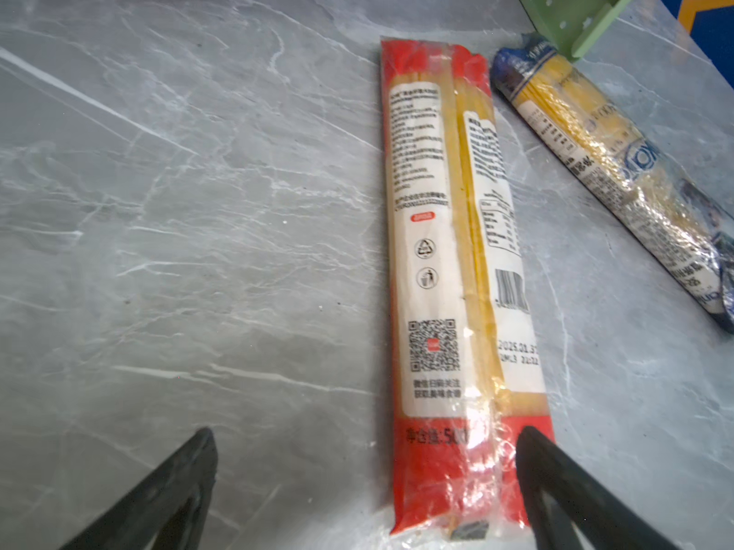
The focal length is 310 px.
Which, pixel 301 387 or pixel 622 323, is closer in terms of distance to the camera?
pixel 301 387

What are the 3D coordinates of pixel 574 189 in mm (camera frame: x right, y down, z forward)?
(170, -65, 251)

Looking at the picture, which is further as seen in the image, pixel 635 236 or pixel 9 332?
pixel 635 236

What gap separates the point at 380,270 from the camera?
0.614ft

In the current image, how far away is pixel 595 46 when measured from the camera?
33.0 centimetres

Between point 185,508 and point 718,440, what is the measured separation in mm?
312

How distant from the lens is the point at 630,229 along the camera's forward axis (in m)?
0.244

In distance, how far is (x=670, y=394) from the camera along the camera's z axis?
209 mm

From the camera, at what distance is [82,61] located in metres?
0.183

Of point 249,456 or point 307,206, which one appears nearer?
point 249,456

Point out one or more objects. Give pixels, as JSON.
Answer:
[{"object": "red-ended clear pack", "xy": [453, 266]}]

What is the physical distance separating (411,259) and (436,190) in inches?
1.63

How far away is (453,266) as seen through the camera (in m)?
0.163

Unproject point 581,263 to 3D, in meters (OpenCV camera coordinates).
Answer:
(0.159, -0.008, 0.227)

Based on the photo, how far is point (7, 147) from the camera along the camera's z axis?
6.26 inches

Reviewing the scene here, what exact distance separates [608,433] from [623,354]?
0.053 m

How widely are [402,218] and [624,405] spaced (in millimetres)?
182

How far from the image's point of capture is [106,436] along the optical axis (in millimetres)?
133
